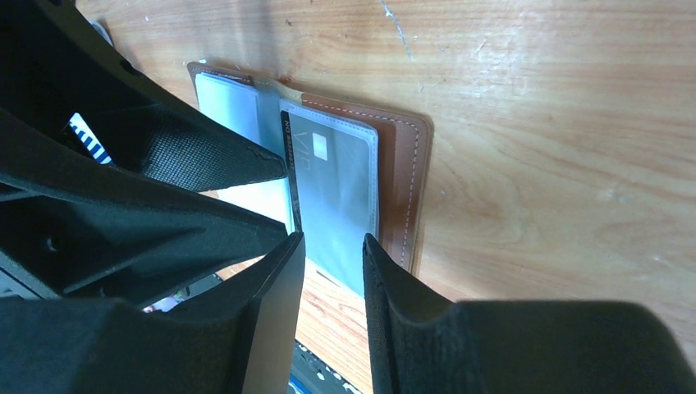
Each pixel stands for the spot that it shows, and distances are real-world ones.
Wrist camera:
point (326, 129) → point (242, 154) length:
5cm
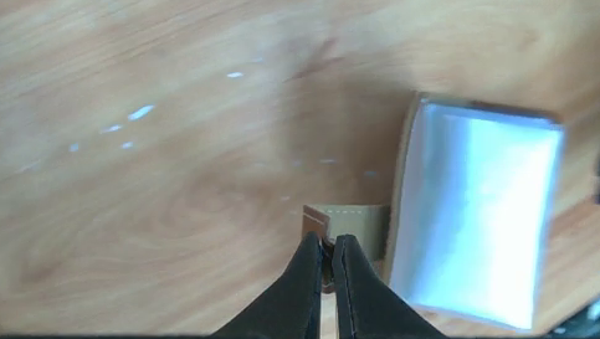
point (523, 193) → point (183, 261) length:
16cm
